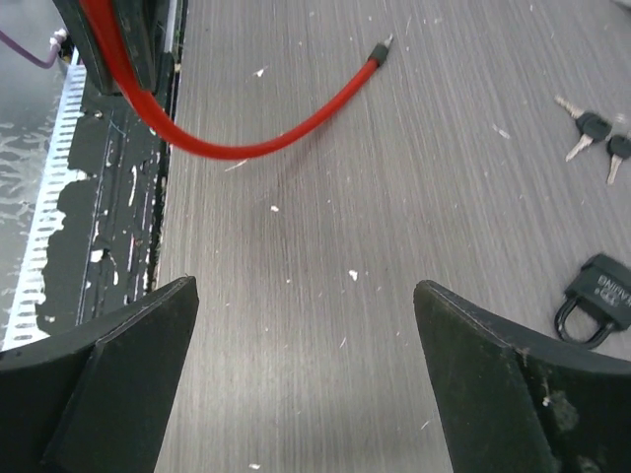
Operator: What's the forward offset of the small black padlock at (598, 291) from the fingertips along the tool axis? Reply in plain English.
Robot: The small black padlock at (598, 291) is 4.0in ahead.
Operator: What's the range from the camera to the key at (618, 147)? Reply in plain English.
Robot: It's 16.4in away.
Operator: How far left or right of the fingertips is the small black padlock at (598, 291)? Reply in plain English.
Robot: Roughly 10.1in to the right.
